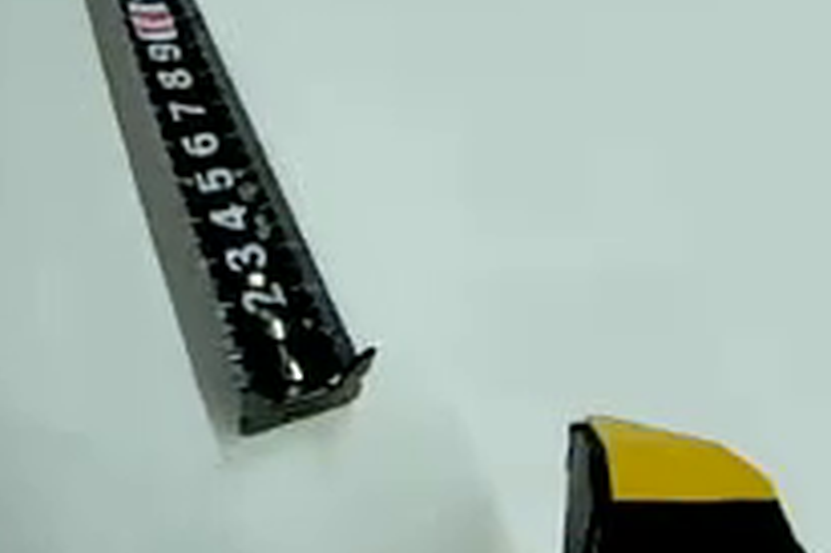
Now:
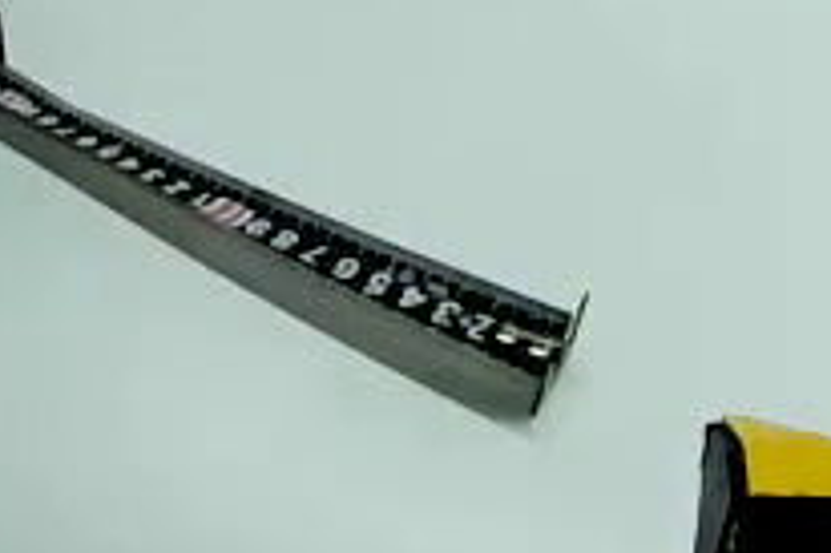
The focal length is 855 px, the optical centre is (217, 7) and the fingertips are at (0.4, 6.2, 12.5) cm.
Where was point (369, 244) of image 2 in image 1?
[243, 133]
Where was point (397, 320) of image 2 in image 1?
[190, 235]
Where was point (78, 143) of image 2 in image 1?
out of view
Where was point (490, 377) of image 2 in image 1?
[222, 362]
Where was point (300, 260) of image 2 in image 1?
[165, 110]
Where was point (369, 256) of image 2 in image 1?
[233, 145]
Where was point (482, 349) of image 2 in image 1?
[236, 325]
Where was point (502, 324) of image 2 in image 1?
[285, 313]
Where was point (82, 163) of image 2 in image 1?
out of view
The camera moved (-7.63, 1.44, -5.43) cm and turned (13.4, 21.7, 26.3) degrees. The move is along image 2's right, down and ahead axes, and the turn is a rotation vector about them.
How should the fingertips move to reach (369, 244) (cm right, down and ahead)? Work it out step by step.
In image 1: (243, 133)
Lens distortion: small
Corrected for the turn = (243, 133) rotated by (-13.4, -21.7, -26.3) degrees = (20, 406)
Shift in x = 20 - 369 = -349 px
Pixels from centre = 20 - 217 = -197 px
Depth = (focal length × move right - pixels from centre × move ahead) / shift = (855 × (-7.63) - (-197) × (-5.43)) / (-349) = (-6523.65 - 1069.71) / (-349) = -7593.36 / (-349) = 21.8 cm
Right of the camera ≈ 4.0 cm
Down from the camera ≈ 6.2 cm
Offset = (right, down, depth) - fingertips = (4.0, 6.2, 21.8) - (0.4, 6.2, 12.5) = (3.6, 0.0, 9.3) cm
Would closing now pinch that exact spot? no
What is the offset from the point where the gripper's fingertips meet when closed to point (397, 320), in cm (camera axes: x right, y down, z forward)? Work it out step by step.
In image 1: (190, 235)
Lens distortion: significant, but it mostly cancels in the depth
Corrected for the turn = (190, 235) rotated by (-13.4, -21.7, -26.3) degrees = (15, 553)
Shift in x = 15 - 397 = -382 px
Pixels from centre = 15 - 217 = -202 px
Depth = (focal length × move right - pixels from centre × move ahead) / shift = (855 × (-7.63) - (-202) × (-5.43)) / (-382) = (-6523.65 - 1096.86) / (-382) = -7620.51 / (-382) = 19.9 cm
Right of the camera ≈ 4.4 cm
Down from the camera ≈ 7.8 cm
Offset = (right, down, depth) - fingertips = (4.4, 7.8, 19.9) - (0.4, 6.2, 12.5) = (4.0, 1.6, 7.4) cm
Would closing now pinch that exact spot? no
